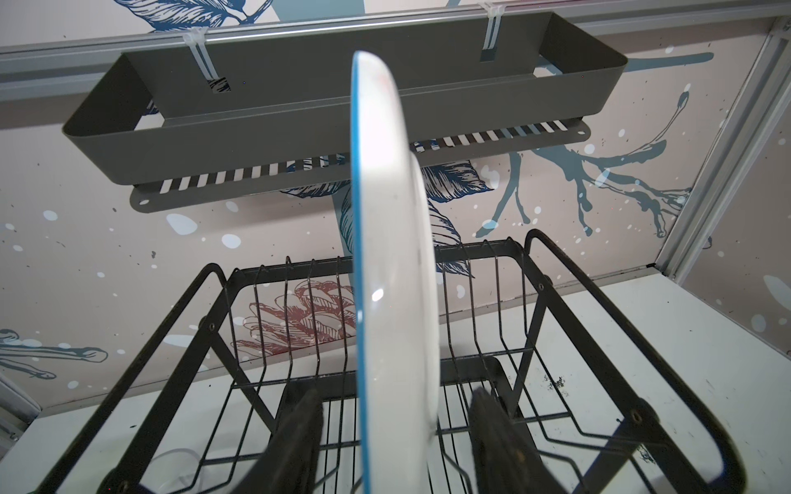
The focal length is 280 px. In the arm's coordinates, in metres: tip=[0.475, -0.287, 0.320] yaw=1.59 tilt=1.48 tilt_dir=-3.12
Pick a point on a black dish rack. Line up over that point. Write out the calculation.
Black dish rack: at (638, 434)
Where the gripper would land: (391, 401)
Error right in the image ≈ 0.123 m
Error up in the image ≈ 0.018 m, ignoring height (the point only appears below the landing spot because of the viewpoint)
Image right, in the arm's axes = (cos(yaw), sin(yaw)) = (cos(1.59), sin(1.59)) = (-0.019, 1.000)
Image up, in the arm's axes = (-sin(yaw), cos(yaw)) = (-1.000, -0.019)
Move = error right × image right + error up × image up = 0.123 × (-0.019, 1.000) + 0.018 × (-1.000, -0.019) = (-0.020, 0.123) m
Target = tip + move = (0.475, -0.287) + (-0.020, 0.123) = (0.455, -0.164) m
Distance to move = √((-0.020)² + 0.123²) = 0.125 m
Lined up already (within 0.02 m)? 0.125 ≥ 0.02, so no
